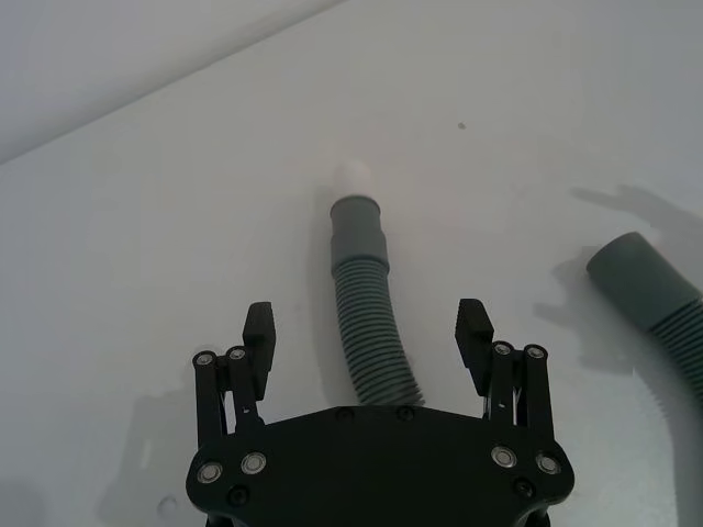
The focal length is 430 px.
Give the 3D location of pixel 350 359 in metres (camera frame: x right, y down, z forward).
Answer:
(0.000, 0.035, 0.159)

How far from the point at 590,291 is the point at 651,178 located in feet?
0.30

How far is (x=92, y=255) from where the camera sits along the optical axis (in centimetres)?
20.8

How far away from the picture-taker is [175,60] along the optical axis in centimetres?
29.5

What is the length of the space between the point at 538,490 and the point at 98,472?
15.2cm

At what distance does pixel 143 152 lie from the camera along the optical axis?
25.0 centimetres

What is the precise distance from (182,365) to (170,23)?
234 mm

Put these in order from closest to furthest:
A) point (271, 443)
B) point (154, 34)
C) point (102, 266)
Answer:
1. point (271, 443)
2. point (102, 266)
3. point (154, 34)

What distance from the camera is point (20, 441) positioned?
0.16 meters

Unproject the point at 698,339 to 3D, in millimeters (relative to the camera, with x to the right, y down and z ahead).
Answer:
(132, 28, 162)

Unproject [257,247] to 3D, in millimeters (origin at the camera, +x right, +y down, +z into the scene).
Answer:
(-46, -9, 215)

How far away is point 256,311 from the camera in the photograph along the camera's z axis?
0.15m

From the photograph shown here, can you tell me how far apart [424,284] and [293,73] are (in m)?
0.18

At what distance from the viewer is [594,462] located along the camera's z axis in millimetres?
161

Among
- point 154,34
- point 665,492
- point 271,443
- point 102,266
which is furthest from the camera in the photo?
point 154,34

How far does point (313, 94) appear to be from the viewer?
0.28 m

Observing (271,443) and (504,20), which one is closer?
(271,443)

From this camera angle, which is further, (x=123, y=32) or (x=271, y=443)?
(x=123, y=32)

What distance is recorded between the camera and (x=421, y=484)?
3.26 inches

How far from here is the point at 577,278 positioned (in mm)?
206

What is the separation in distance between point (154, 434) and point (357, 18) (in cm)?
32.1

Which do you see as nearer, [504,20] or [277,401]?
[277,401]

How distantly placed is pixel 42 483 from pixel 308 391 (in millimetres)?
100
